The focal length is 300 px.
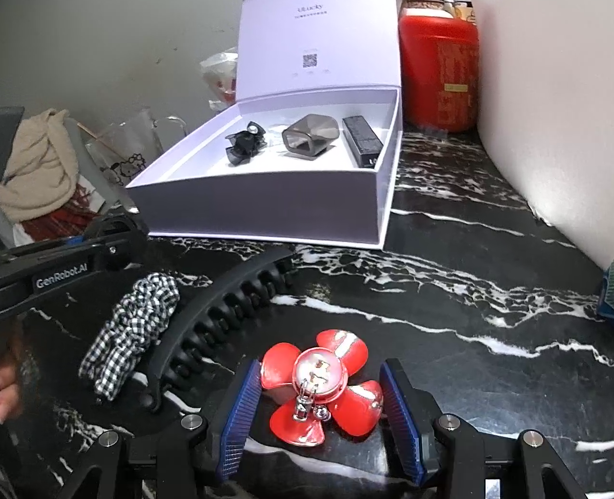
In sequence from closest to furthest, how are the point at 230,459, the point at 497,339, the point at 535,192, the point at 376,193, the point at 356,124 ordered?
the point at 230,459
the point at 497,339
the point at 376,193
the point at 535,192
the point at 356,124

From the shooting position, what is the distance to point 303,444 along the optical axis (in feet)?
0.31

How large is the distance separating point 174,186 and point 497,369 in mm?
249

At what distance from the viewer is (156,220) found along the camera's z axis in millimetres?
254

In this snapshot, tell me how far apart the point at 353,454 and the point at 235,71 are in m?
0.47

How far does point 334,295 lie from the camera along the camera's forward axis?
174 mm

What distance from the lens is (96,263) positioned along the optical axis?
12.7cm

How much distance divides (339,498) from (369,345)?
0.08 metres

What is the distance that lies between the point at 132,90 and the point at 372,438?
974mm

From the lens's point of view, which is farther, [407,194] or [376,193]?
[407,194]

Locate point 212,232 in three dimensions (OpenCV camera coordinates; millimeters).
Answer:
(-80, -16, 241)

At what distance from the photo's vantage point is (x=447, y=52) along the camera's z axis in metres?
0.25

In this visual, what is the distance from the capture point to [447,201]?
223 mm

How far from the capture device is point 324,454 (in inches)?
4.24

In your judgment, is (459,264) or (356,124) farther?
(356,124)

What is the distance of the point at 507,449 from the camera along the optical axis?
53 millimetres

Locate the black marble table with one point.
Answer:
(447, 304)

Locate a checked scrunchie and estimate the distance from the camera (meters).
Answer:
[134, 322], 0.154 meters

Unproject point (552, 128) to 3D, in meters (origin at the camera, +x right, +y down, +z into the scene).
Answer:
(0.184, -0.102, 0.154)

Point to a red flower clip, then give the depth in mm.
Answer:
(320, 370), 94 mm
